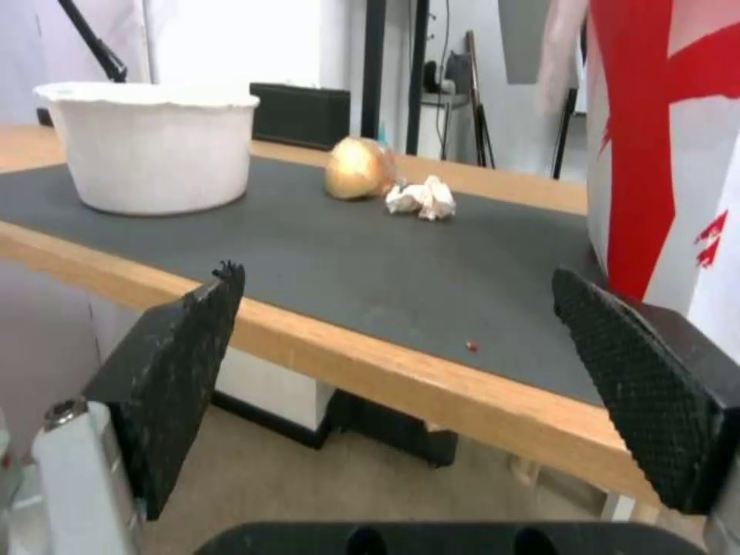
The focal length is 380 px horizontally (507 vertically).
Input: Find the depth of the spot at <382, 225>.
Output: About 45.6 centimeters from the camera.
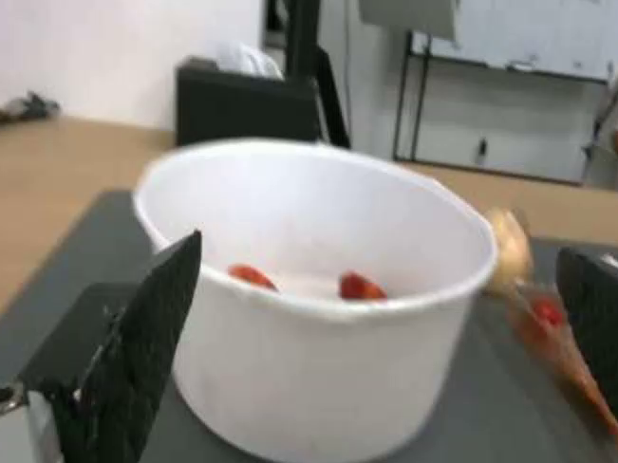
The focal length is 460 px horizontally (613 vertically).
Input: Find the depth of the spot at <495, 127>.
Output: About 307.9 centimeters from the camera.
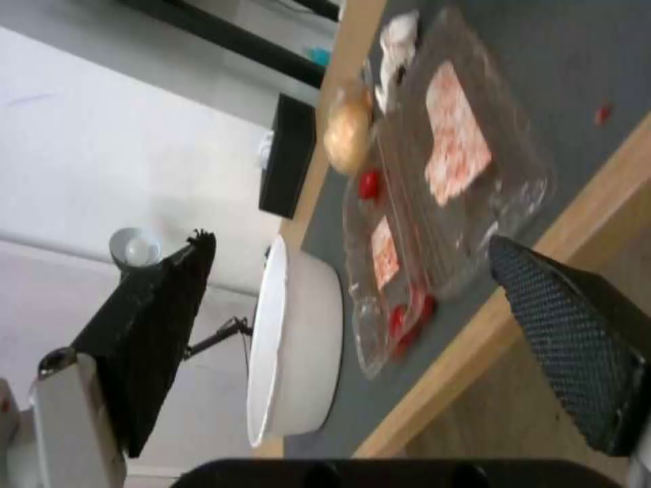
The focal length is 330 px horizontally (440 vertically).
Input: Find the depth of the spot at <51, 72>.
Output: About 76.5 centimeters from the camera.
